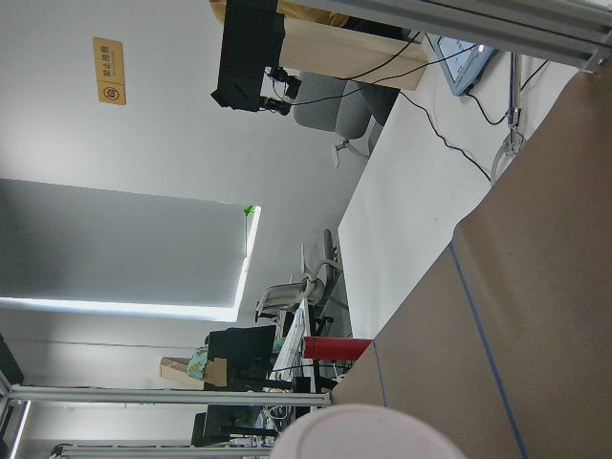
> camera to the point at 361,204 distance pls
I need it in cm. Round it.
159
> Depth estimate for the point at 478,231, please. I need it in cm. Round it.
73
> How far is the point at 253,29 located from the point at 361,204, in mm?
723
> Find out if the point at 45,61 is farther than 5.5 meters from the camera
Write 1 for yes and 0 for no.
0
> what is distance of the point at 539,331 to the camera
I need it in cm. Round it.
58
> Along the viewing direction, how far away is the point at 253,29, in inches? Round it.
43
